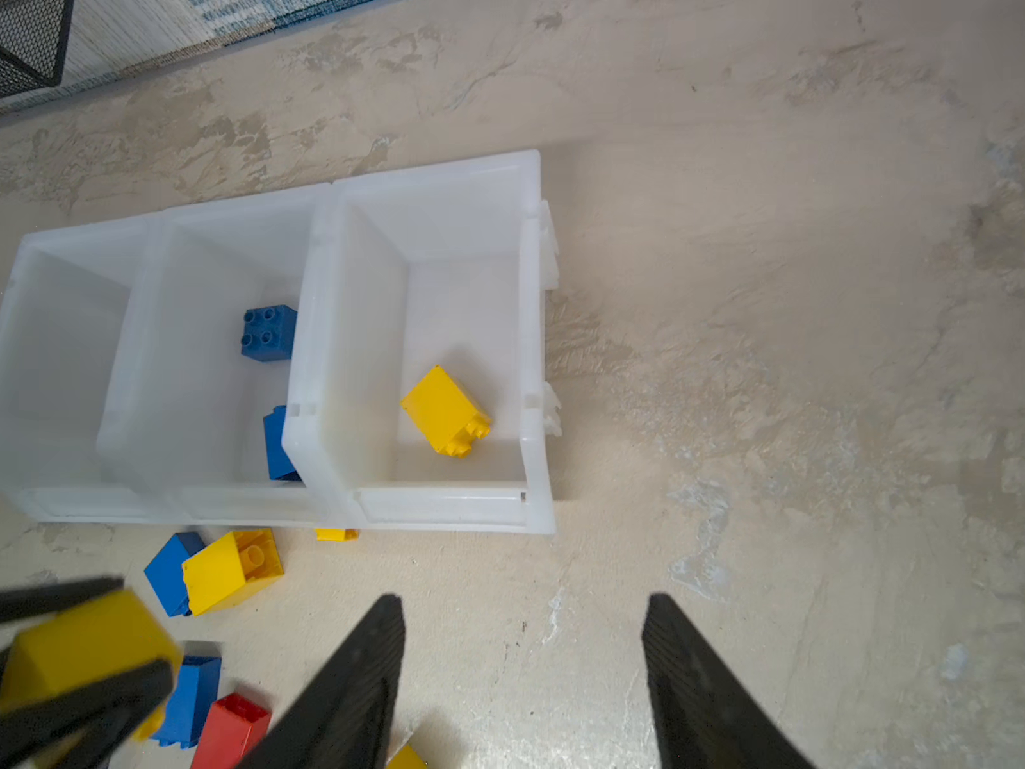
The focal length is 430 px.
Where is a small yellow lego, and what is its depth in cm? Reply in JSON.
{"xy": [439, 407], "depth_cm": 24.9}
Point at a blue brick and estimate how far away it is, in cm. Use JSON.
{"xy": [195, 693], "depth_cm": 26.2}
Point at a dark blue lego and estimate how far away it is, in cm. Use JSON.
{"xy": [268, 338], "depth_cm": 30.2}
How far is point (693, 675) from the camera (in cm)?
7.1
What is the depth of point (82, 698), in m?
0.12
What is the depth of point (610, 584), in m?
0.24
